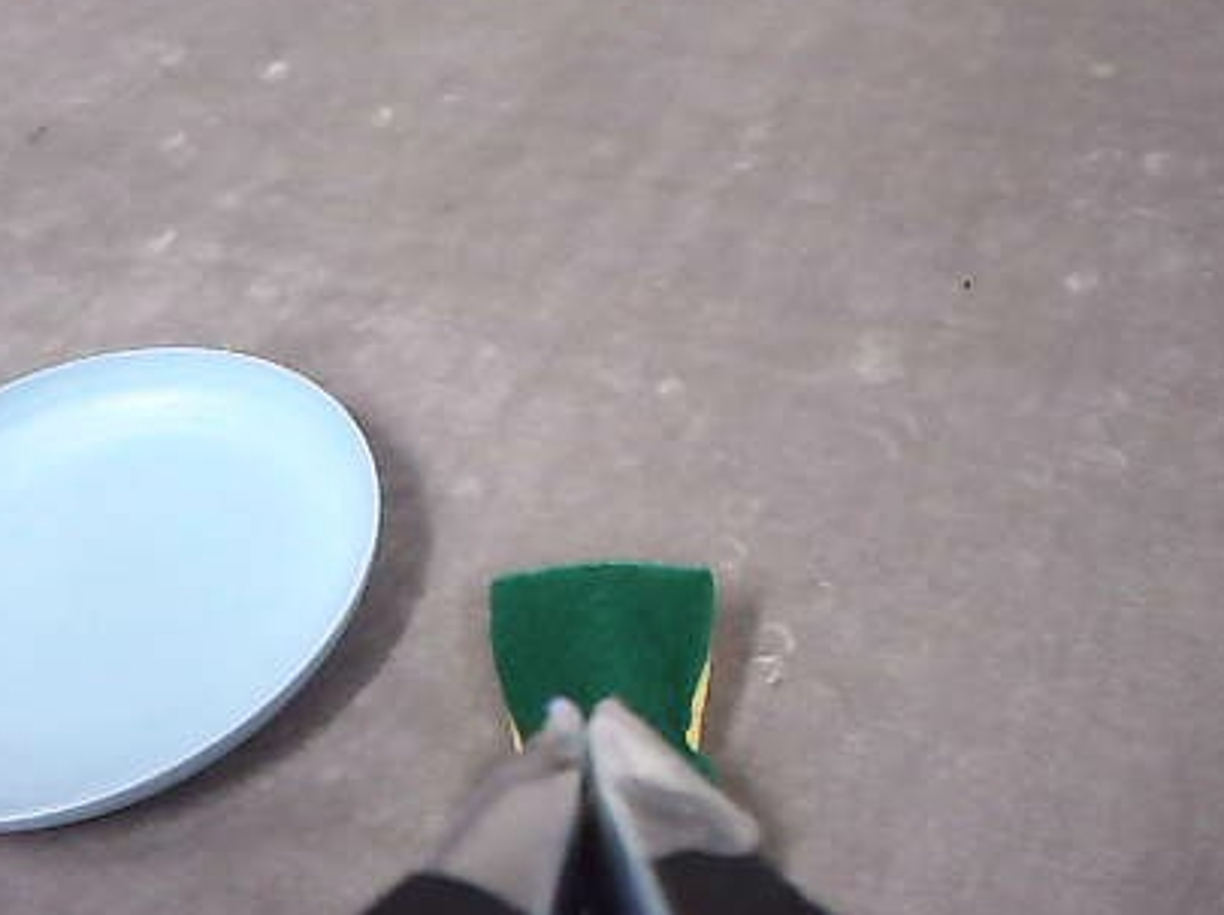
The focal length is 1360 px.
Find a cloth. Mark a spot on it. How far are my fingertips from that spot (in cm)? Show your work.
Where the fingertips would meet: pixel (587, 747), depth ≈ 13.4 cm
Cloth: pixel (608, 650), depth ≈ 38.4 cm
Ahead = object depth − fingertip depth = 38.4 − 13.4 = 25.0 cm
Right of the fingertips ≈ 0.6 cm
Down from the fingertips ≈ 2.1 cm
Distance = √(ahead² + right² + down²) = √(25.0² + 0.6² + 2.1²) = 25.1 cm
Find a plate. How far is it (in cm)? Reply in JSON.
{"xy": [74, 587], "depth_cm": 46.8}
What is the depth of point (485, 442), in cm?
49.7
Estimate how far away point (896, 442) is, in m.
0.471
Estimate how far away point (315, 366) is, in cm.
53.7
